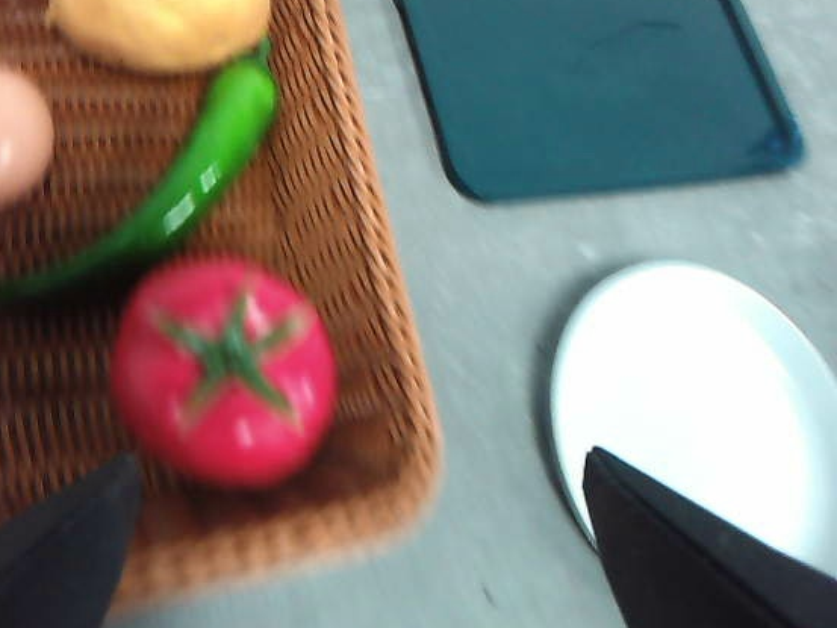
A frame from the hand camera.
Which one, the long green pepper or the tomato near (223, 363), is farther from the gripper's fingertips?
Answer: The long green pepper.
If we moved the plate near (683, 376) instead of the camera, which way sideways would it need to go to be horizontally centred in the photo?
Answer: Left.
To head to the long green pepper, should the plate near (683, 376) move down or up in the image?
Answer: Up.
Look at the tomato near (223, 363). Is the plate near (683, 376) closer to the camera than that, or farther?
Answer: Farther.
